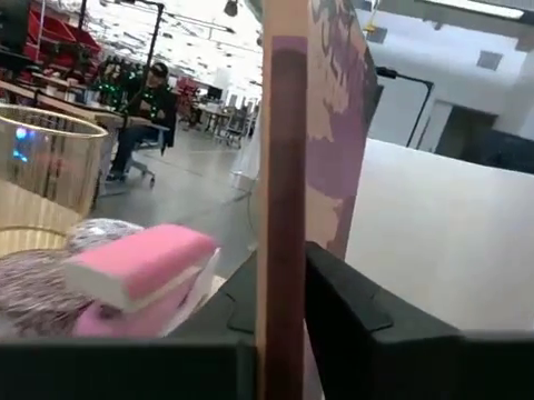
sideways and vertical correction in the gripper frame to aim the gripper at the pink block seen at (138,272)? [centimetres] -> Aligning the claw with the pink block seen at (138,272) in the end effector's frame takes 5.7 centimetres left and 2.4 centimetres down.
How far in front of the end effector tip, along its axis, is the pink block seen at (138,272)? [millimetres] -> That'd be 31 millimetres.
